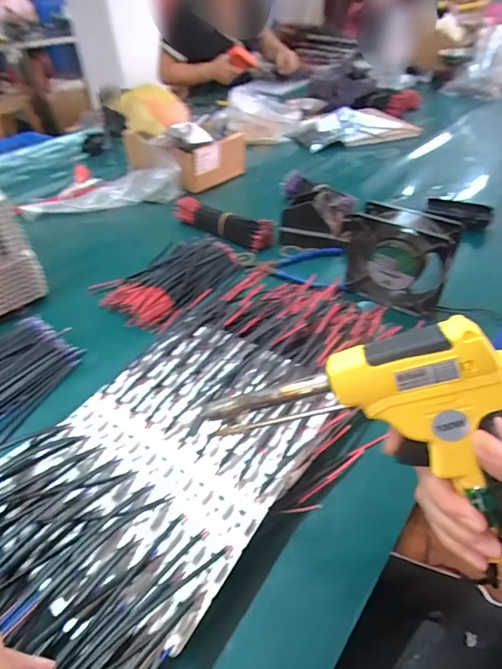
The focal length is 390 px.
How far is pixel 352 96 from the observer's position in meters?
1.289

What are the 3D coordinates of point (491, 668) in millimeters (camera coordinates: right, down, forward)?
(162, 225, 265)

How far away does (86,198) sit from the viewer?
79.0 cm

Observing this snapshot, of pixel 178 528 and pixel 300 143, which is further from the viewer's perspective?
pixel 300 143

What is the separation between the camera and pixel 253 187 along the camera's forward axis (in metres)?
0.897

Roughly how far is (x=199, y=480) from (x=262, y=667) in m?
0.126

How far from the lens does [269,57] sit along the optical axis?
184.8 cm

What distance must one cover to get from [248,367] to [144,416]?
0.359 ft

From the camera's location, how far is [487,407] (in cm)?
20.5

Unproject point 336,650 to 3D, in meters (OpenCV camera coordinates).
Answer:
(0.058, 0.214, 0.266)

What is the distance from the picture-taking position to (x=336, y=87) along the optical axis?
1.261 metres

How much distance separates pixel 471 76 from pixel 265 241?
121.6cm

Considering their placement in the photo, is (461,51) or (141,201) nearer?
(141,201)

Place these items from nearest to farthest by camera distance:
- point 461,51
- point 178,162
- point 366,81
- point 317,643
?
point 317,643 → point 178,162 → point 366,81 → point 461,51

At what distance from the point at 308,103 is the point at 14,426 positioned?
1.252m

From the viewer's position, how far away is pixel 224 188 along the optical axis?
85.6cm

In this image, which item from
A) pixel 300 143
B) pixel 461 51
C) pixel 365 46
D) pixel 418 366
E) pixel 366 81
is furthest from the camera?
pixel 365 46

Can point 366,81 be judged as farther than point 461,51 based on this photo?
No

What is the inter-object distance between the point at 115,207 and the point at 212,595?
2.373 feet

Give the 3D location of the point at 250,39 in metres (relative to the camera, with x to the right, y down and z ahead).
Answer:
(-0.001, -1.440, 1.919)

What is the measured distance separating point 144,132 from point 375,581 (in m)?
0.857

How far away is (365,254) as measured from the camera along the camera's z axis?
0.511 meters

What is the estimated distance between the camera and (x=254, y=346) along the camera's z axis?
417 mm
